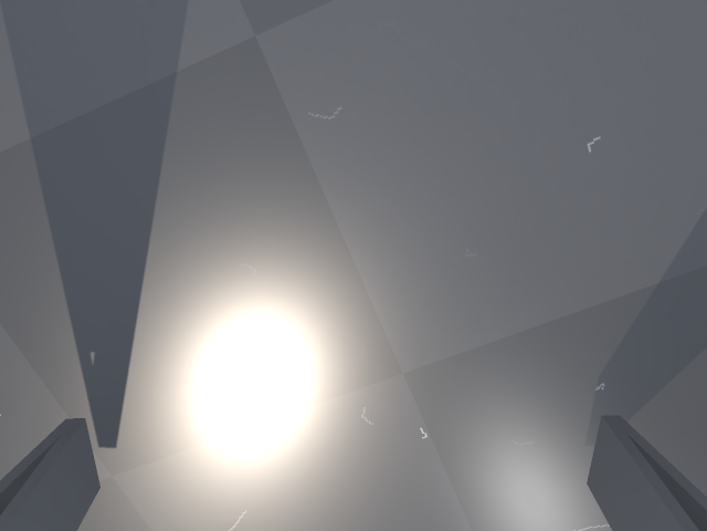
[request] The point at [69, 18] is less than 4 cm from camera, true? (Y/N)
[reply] N
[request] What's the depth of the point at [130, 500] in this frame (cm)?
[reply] 9.6
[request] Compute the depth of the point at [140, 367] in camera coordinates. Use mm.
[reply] 86
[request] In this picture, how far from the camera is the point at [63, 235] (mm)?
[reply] 78
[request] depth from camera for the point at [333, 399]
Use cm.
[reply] 8.9
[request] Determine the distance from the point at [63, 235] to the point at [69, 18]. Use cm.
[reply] 2.9
